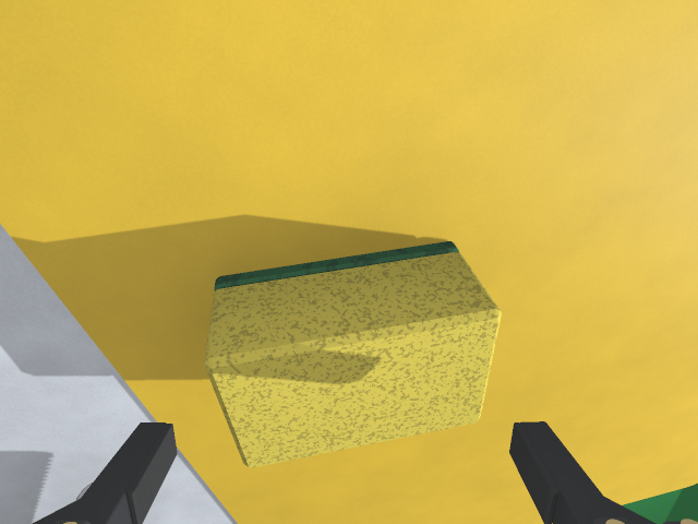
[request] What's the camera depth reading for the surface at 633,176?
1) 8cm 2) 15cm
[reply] 2
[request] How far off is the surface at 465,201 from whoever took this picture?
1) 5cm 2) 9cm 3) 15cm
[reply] 3
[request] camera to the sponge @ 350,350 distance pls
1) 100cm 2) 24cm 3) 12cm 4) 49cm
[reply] 3
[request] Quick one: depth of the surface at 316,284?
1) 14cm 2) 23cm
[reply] 1
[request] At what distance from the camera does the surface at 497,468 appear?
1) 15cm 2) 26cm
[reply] 2
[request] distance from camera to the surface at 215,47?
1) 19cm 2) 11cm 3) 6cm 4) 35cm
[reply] 2
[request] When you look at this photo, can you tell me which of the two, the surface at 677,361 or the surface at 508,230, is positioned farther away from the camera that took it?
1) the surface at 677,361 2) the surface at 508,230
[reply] 1
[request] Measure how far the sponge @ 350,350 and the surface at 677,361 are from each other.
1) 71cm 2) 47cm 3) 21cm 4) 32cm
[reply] 3
